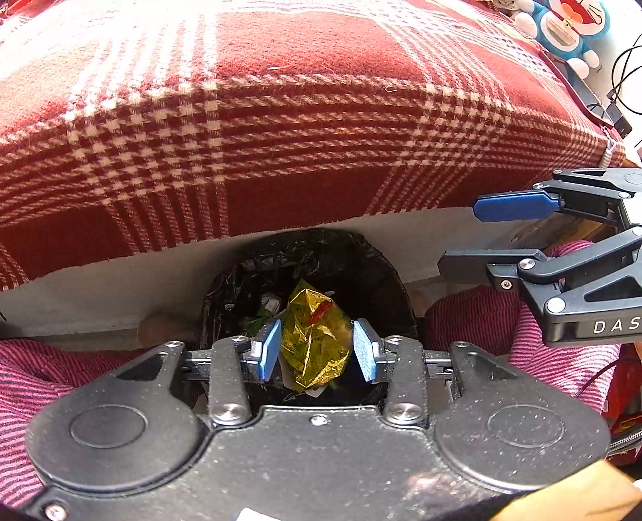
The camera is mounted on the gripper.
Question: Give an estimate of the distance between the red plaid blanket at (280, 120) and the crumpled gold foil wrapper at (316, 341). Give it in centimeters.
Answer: About 33.3 centimetres, straight-line.

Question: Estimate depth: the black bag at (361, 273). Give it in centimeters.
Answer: About 42.7 centimetres.

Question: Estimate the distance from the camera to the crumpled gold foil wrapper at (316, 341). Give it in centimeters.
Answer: 41.6 centimetres or so.

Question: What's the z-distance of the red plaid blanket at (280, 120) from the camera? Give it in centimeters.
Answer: Depth: 14.8 centimetres.

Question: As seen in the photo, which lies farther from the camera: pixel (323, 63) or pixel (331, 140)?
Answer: Pixel (331, 140), it's more distant.

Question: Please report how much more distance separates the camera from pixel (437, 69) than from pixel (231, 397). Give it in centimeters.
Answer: 9.6 centimetres behind.

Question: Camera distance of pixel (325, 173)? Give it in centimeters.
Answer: 19.9 centimetres or so.

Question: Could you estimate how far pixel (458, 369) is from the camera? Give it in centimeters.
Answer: Maybe 7.6 centimetres.

